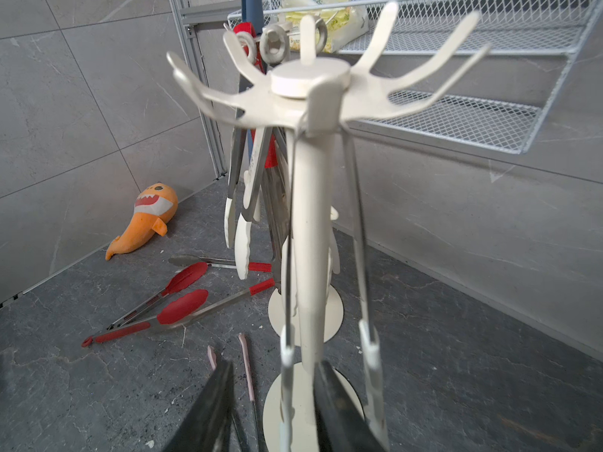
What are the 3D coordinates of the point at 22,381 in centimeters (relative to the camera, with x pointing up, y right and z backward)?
(-25.2, -48.5, -39.0)

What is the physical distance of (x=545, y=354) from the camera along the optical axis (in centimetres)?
41.8

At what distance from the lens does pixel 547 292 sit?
0.44 meters

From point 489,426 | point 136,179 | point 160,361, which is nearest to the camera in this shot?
point 489,426

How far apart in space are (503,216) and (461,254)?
99 millimetres

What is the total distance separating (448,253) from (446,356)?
0.597 ft

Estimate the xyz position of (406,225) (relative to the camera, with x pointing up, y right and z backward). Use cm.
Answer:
(0.2, 21.1, -54.3)

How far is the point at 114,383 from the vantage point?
0.39m

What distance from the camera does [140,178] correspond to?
0.71 m

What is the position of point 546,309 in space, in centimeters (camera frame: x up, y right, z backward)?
(-12.6, 39.2, -45.3)

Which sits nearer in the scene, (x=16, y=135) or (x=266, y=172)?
(x=266, y=172)

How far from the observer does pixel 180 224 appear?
2.197ft

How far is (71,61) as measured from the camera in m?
0.51

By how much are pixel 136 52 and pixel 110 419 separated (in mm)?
736

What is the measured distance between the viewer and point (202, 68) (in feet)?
2.34

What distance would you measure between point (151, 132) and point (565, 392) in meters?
0.97

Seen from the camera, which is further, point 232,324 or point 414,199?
point 414,199

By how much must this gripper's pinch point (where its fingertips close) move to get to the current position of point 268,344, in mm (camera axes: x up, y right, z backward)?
(-139, -50, -336)

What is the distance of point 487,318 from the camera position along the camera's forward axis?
1.511ft

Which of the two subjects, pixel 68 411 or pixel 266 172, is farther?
pixel 68 411

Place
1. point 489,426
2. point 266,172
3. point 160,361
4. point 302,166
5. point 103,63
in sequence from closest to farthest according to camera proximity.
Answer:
point 302,166 < point 266,172 < point 489,426 < point 160,361 < point 103,63

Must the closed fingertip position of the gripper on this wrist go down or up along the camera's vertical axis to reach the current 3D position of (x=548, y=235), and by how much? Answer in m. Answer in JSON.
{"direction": "up", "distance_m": 0.037}

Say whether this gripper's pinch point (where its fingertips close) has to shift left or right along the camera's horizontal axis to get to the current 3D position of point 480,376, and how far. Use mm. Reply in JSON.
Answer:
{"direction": "right", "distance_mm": 266}

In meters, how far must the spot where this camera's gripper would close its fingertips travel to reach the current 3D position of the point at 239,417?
0.34

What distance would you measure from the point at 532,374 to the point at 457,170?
29.6 cm

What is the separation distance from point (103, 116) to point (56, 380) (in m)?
0.55

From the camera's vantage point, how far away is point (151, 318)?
0.42m
